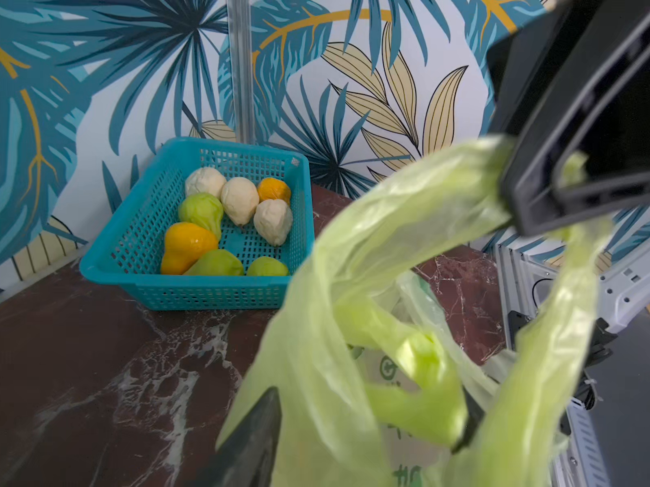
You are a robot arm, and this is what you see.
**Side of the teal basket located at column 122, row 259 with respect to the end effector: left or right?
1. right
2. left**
2

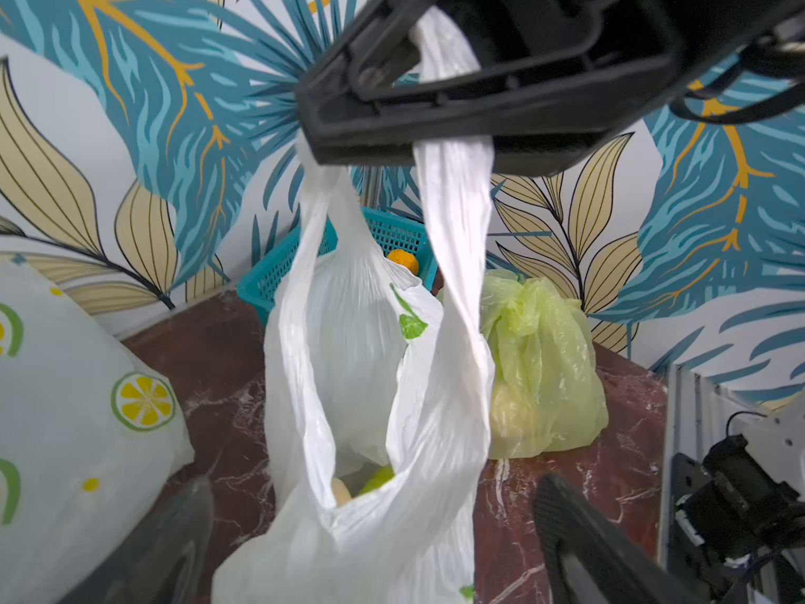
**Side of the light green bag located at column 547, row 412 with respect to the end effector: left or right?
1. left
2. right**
2

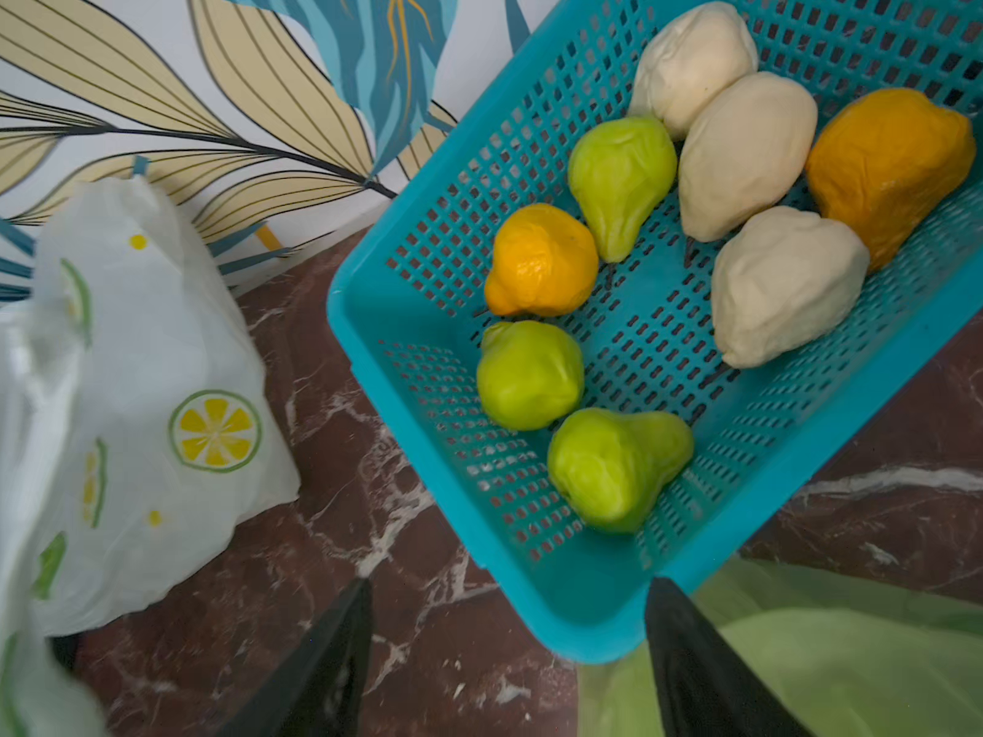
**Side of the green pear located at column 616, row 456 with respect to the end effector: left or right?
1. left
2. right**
2

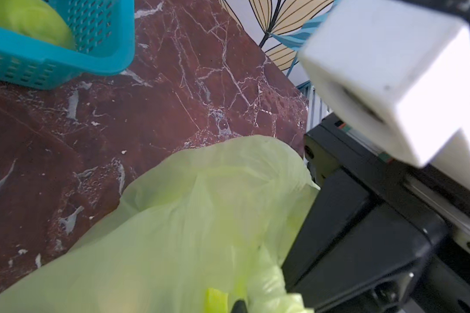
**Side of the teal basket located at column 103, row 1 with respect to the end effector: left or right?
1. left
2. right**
1

